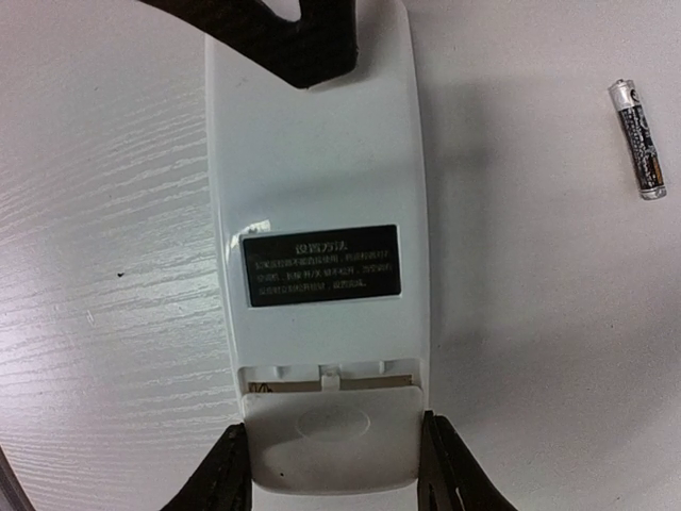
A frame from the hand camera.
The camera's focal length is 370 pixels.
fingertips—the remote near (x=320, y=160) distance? 7.5 centimeters
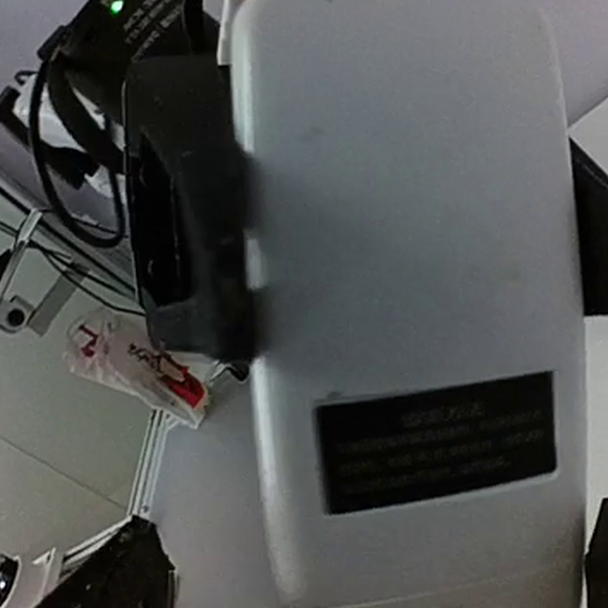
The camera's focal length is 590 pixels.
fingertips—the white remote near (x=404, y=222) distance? 5.8 centimeters
